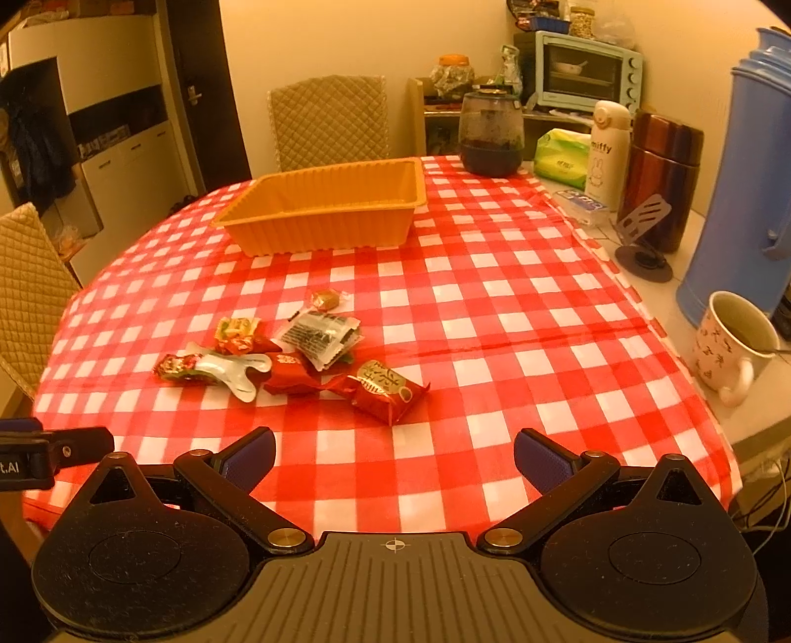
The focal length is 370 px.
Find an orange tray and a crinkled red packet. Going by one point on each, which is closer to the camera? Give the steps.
Orange tray: at (309, 222), depth ≈ 41.2 cm
Crinkled red packet: at (374, 389), depth ≈ 25.5 cm
Comparison: 25.5 < 41.2
Closer: crinkled red packet
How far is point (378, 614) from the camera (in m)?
0.04
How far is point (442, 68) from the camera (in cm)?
107.3
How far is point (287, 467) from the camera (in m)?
0.24
